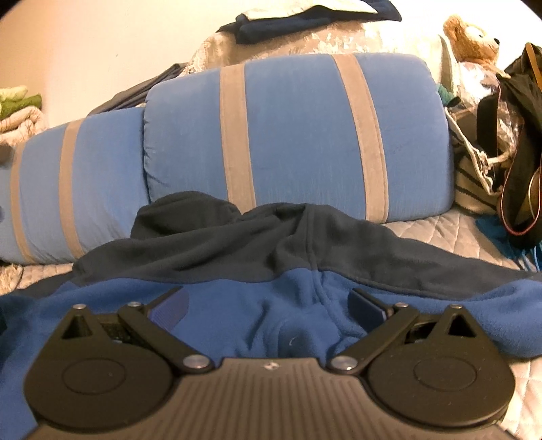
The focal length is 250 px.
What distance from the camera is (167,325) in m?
0.099

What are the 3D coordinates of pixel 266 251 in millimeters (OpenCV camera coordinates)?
(-5, 28, 344)

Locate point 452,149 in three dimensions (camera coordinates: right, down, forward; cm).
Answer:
(33.6, -15.1, 35.8)

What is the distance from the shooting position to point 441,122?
0.347m

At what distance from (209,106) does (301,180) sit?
199 millimetres

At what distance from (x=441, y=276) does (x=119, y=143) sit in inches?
22.25

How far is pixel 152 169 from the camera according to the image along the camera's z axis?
0.399 meters

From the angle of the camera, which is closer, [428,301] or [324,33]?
[428,301]

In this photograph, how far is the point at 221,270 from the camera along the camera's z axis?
1.043 ft

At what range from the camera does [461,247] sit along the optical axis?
29.8 cm

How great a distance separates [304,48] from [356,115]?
0.237 meters

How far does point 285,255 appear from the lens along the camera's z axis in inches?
12.31

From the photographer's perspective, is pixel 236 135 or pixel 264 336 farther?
pixel 236 135

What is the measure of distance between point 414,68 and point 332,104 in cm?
20.3

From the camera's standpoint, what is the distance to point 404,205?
382 millimetres

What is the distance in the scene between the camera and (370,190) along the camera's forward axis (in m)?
0.378

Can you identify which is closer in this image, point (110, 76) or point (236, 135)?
point (236, 135)

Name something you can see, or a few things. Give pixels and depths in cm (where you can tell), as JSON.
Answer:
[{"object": "quilt", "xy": [437, 230], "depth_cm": 35.2}, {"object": "fleece", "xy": [237, 305], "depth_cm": 27.4}, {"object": "blue pillows", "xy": [298, 135], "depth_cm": 36.9}, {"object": "bear", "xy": [474, 37]}]
